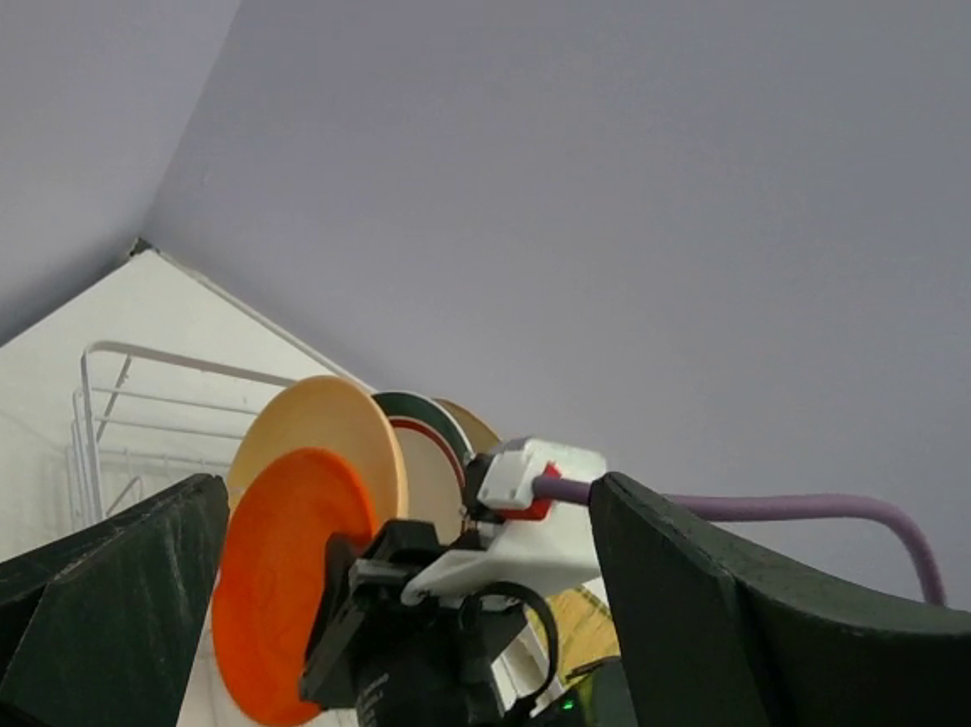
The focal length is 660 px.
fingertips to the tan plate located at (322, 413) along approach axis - 20.8 cm
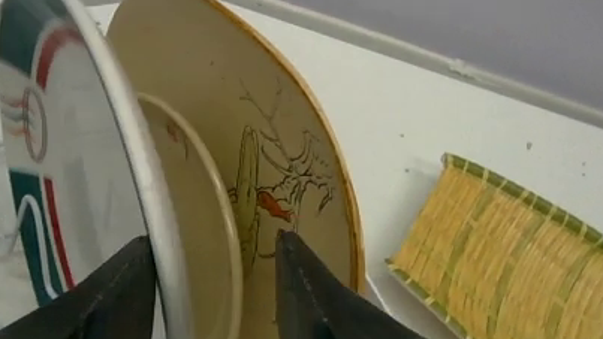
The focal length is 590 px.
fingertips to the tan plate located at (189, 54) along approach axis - 10.3 cm
